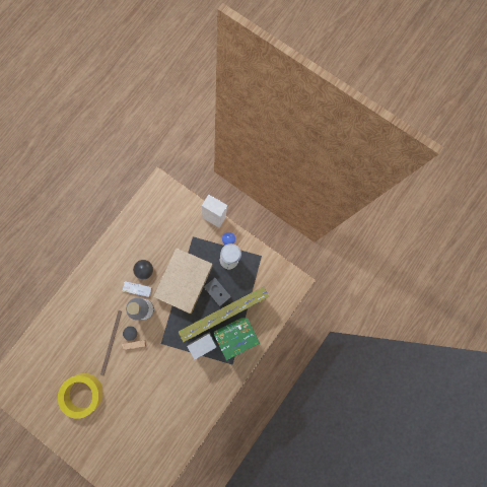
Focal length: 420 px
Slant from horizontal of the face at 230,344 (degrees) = 0
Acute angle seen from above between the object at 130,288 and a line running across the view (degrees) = 12
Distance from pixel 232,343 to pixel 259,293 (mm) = 156
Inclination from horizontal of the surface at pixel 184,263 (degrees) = 0
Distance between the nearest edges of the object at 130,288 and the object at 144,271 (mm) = 17
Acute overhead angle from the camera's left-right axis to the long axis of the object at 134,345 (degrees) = 10
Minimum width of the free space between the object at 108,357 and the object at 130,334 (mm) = 25
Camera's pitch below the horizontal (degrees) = 79
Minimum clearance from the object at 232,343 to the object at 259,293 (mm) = 17
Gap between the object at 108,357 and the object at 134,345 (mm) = 29
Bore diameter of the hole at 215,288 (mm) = 21
